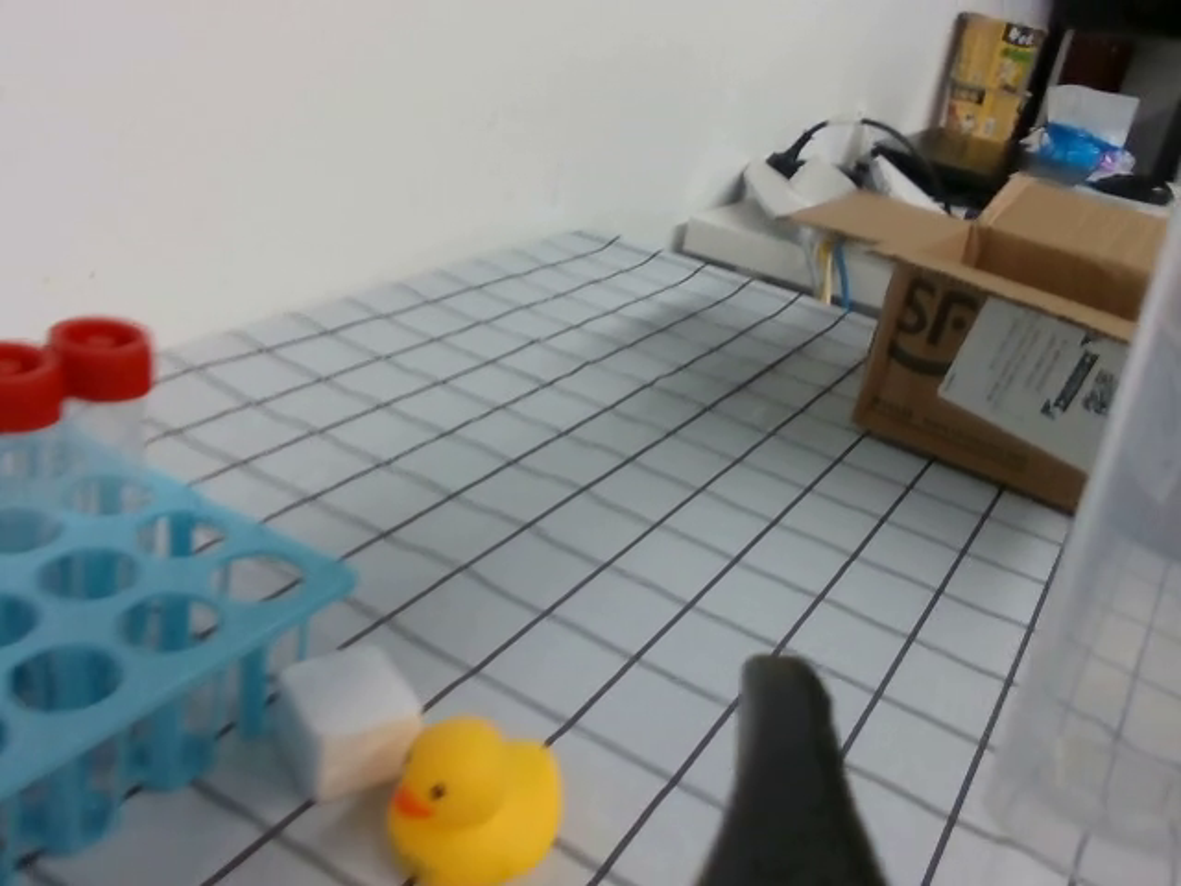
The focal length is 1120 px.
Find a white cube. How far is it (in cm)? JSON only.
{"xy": [347, 718], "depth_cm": 31.6}
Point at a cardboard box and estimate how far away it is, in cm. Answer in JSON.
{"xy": [1006, 325], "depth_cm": 58.0}
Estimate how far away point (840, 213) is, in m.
0.672
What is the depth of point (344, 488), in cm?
48.7
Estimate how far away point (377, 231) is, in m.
0.711
